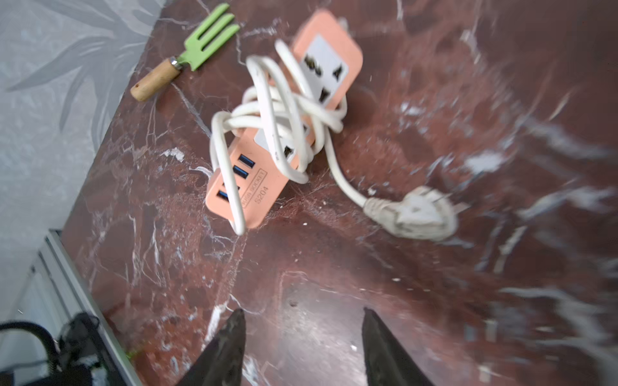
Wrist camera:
### Which is at less depth: the spot at pixel (285, 267) or the plug at (415, 214)?
A. the spot at pixel (285, 267)
B. the plug at (415, 214)
B

### Which is at less depth: the spot at pixel (228, 119) or the spot at pixel (377, 135)?
A. the spot at pixel (228, 119)
B. the spot at pixel (377, 135)
A

### Which is at less depth: the spot at pixel (147, 32) or the marble floor at (541, 160)?
A. the marble floor at (541, 160)
B. the spot at pixel (147, 32)
A

### Which is at less depth: the spot at pixel (174, 183) or the spot at pixel (443, 267)?
A. the spot at pixel (443, 267)
B. the spot at pixel (174, 183)
A

### Tell me how far it is between the marble floor at (541, 160) and the plug at (415, 214).
A. 9.1 centimetres
B. 13.8 centimetres
C. 32.0 centimetres
D. 21.0 centimetres
A

